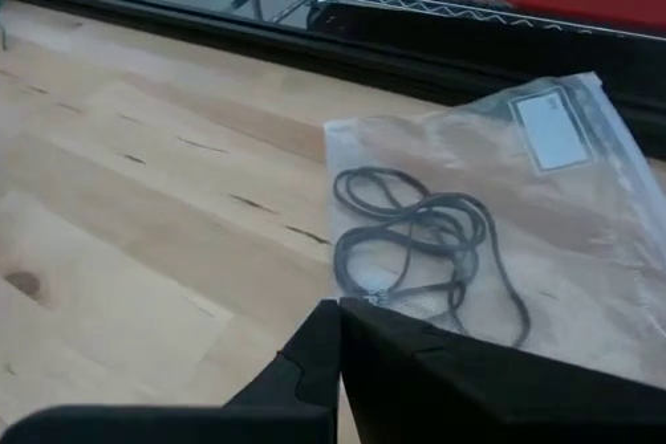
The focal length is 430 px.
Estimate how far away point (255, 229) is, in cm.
22.6
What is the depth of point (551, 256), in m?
0.193
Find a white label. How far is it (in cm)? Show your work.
Pixel: (552, 134)
Opposite edges: (527, 140), (574, 122)
Apparent size = √((574 − 527)² + (140 − 122)²) = 50 px
True size ≈ 2.5 cm
Depth = focal length × true size / apparent size = 430 × 2.5 / 50 = 21.5 cm
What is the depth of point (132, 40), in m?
0.373
